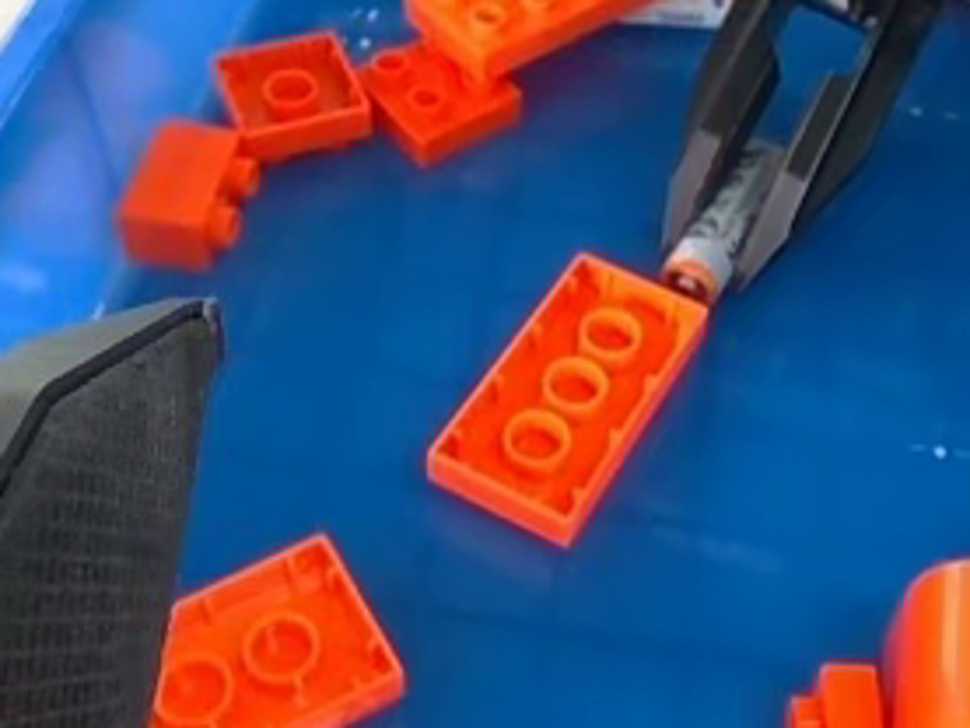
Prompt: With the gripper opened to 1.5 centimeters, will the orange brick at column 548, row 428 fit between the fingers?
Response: no

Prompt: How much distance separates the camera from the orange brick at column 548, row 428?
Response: 25.1 centimeters

